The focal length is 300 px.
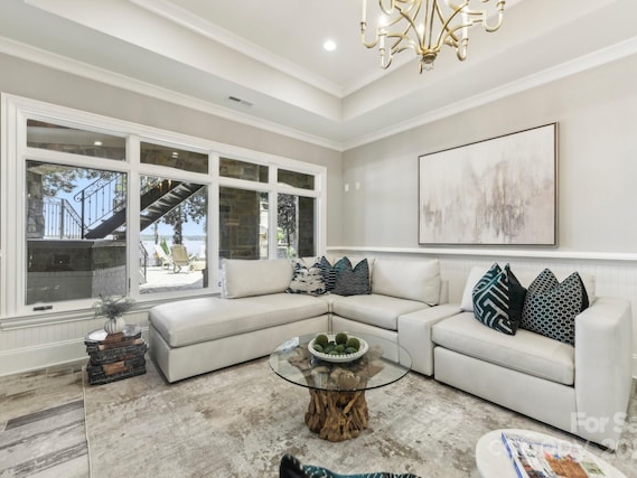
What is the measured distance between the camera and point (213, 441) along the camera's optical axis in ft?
5.76

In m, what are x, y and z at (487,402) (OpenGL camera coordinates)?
(1.20, -1.15, -2.11)

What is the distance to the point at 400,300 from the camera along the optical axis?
323 cm

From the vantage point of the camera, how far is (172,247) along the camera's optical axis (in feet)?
12.0

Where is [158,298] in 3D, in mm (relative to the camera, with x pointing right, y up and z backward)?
(-1773, -661, -3451)

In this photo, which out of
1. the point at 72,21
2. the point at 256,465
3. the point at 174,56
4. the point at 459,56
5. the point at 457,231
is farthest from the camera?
the point at 457,231

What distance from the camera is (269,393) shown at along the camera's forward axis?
89.8 inches

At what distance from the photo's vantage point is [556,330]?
2027mm

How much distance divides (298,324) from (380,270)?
1.17 meters

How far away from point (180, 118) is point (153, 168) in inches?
26.1

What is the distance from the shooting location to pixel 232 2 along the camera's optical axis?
104 inches

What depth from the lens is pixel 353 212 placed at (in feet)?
16.3

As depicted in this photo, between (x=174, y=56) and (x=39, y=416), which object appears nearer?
(x=39, y=416)

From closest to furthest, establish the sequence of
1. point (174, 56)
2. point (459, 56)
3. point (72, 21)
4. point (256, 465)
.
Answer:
1. point (256, 465)
2. point (459, 56)
3. point (72, 21)
4. point (174, 56)

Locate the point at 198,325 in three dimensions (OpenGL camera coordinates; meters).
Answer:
(-0.98, -0.71, -2.55)

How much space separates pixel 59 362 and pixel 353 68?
4.25 metres

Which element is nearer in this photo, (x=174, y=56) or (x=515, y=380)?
(x=515, y=380)

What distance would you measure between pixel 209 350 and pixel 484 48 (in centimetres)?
358

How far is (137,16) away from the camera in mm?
2607

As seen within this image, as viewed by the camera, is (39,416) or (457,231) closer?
(39,416)

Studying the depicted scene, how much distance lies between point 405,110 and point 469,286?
89.2 inches

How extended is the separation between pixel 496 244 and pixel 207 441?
3.13m

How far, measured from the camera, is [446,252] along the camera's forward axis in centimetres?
363
